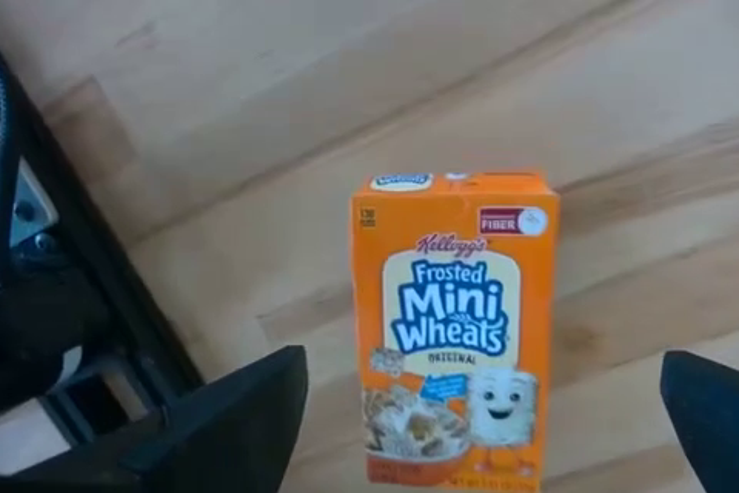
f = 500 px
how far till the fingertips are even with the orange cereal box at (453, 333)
Approx. 6.7 cm
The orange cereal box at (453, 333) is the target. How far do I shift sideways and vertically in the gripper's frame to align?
0.6 cm left; 2.4 cm down
